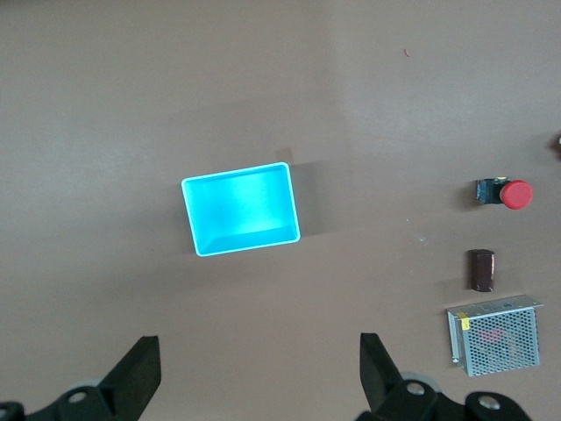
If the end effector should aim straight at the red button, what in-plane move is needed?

Move the gripper 0.314 meters to the right and 0.065 meters up.

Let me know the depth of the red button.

The depth is 0.437 meters.

